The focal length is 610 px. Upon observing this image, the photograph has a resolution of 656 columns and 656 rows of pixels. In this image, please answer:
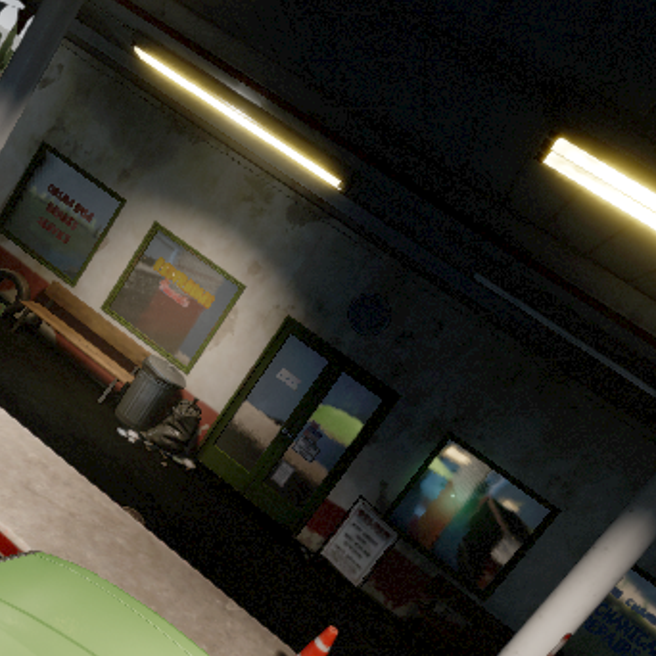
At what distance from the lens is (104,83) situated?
9400mm

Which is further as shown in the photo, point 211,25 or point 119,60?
point 119,60

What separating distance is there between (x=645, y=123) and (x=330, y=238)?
629cm

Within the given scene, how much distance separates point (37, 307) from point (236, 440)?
360 centimetres

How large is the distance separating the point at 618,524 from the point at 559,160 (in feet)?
9.33

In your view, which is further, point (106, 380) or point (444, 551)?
point (106, 380)

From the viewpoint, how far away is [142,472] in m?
7.32

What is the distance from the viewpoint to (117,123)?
9336 millimetres

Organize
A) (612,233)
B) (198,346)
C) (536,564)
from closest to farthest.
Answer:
(612,233), (536,564), (198,346)

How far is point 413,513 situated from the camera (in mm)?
8418

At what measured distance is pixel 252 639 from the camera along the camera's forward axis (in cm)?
522

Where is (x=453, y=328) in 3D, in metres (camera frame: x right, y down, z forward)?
(1.64, 0.05, 8.45)

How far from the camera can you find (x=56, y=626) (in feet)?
9.32

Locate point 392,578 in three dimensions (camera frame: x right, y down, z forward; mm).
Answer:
(874, 3499, 8353)

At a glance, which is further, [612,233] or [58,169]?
[58,169]

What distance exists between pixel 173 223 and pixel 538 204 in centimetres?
618

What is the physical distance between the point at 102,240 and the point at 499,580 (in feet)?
24.6

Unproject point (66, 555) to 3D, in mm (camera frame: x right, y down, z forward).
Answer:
(-2109, 1831, 4598)

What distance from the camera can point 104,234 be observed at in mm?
9241

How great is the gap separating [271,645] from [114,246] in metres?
6.31

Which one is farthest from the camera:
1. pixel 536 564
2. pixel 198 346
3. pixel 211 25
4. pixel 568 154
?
pixel 198 346

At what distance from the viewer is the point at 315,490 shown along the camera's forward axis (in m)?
8.68

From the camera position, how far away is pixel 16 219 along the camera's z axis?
31.4 ft
